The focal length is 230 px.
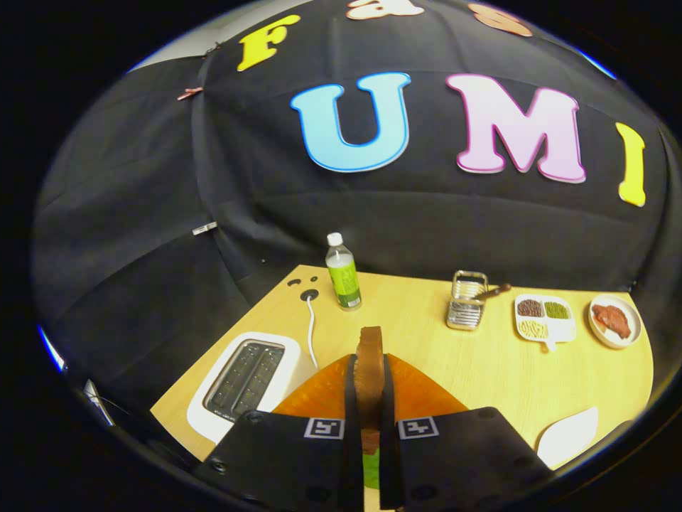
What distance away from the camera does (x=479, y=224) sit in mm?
539

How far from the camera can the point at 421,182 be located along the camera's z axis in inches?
21.84

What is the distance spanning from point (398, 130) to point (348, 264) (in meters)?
0.41

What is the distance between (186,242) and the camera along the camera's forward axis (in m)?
0.75

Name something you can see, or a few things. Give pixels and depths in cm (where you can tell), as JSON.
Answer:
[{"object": "orange plate", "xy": [419, 391], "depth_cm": 8.9}, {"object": "green bottle", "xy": [343, 273], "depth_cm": 52.9}, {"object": "desk", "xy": [479, 370], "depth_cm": 33.0}, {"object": "divided tray", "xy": [544, 318], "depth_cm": 35.9}, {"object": "toaster", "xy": [245, 381], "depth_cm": 24.1}, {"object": "small wire rack", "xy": [467, 302]}]

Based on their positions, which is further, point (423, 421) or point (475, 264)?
point (475, 264)

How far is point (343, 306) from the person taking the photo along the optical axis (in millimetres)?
578

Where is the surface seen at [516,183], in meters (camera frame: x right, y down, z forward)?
(0.430, -0.218, 0.436)

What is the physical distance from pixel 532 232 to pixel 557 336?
0.33 m

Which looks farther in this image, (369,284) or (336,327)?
(369,284)

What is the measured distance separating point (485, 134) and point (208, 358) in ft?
3.09

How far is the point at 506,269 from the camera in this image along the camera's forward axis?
55.9cm

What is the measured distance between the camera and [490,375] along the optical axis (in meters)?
0.31

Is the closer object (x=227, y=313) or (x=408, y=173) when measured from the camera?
(x=408, y=173)

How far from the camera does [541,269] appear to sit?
50.1cm

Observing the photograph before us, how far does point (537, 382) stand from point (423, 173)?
24.04 inches

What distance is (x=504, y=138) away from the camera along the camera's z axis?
0.39 meters

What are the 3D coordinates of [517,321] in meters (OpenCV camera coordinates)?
(0.390, 0.166, 0.392)
